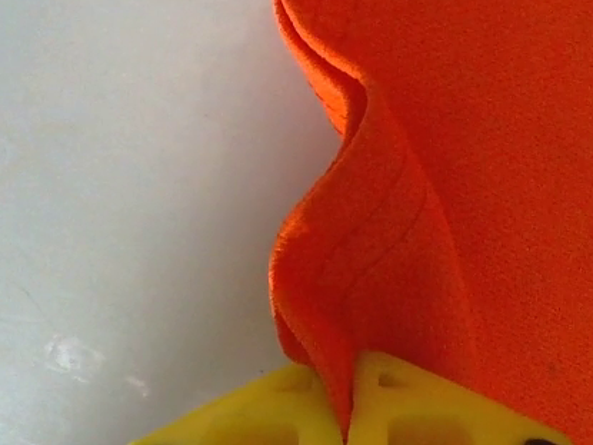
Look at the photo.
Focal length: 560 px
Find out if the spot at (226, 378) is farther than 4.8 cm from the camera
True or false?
true
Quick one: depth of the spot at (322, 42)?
It's roughly 9.6 cm from the lens.
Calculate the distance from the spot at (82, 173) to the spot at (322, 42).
My estimate is 4.9 cm.
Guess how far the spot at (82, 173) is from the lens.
Estimated at 10.3 cm.
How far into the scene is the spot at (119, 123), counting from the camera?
Maybe 10.1 cm.
